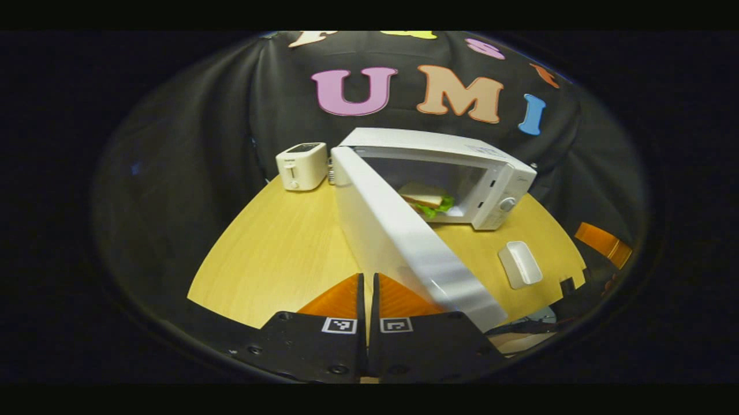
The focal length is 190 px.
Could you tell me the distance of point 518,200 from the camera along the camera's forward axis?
317 mm

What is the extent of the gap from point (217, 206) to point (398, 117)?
0.755 metres

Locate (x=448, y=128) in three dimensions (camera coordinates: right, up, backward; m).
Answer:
(0.305, 0.355, -0.594)

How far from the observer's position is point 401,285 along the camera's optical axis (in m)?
0.120

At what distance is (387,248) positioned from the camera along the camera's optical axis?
15.6 cm

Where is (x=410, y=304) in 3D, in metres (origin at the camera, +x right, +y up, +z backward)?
(0.025, -0.064, -0.095)

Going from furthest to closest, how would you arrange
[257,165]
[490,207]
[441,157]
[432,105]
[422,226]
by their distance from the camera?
[257,165], [432,105], [490,207], [441,157], [422,226]

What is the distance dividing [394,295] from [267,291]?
0.298 m

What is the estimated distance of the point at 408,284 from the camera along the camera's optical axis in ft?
0.423

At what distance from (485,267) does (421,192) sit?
0.250 meters

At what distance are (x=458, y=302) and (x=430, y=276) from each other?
0.092 ft

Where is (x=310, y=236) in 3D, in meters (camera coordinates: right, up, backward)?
(-0.139, -0.070, -0.423)

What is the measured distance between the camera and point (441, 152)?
283mm

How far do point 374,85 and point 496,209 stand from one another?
23.04 inches

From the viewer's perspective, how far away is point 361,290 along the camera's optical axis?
0.372ft

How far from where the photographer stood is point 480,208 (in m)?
0.390

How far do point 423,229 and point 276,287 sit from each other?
0.307 meters

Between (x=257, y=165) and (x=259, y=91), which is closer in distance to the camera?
(x=259, y=91)

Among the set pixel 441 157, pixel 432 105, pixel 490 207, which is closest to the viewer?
pixel 441 157

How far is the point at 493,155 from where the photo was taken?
30.1cm

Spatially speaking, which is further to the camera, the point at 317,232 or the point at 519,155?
the point at 519,155

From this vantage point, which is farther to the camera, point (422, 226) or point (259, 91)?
point (259, 91)

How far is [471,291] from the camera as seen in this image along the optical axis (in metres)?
0.095
